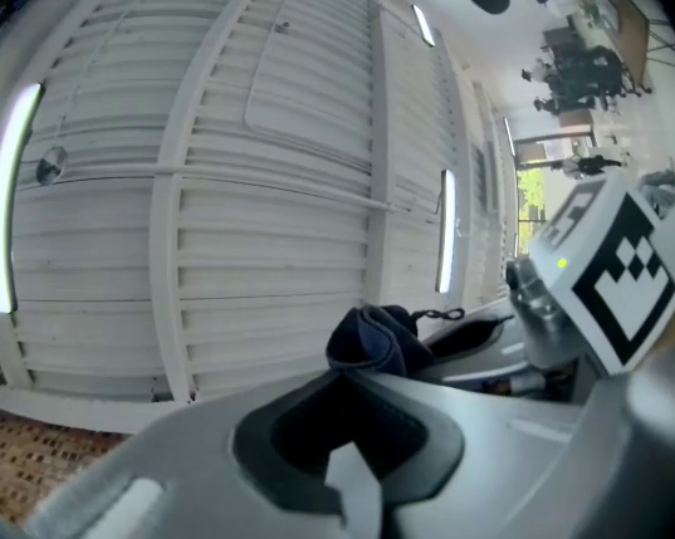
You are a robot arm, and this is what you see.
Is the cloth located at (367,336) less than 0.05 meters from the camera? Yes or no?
no
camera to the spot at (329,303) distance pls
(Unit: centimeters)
139.1 centimeters
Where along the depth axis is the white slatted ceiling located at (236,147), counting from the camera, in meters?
0.935 meters
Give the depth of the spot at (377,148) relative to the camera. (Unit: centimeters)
137.1 centimeters
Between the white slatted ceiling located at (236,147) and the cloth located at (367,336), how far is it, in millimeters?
1274 millimeters
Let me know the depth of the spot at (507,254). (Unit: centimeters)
389.6 centimeters
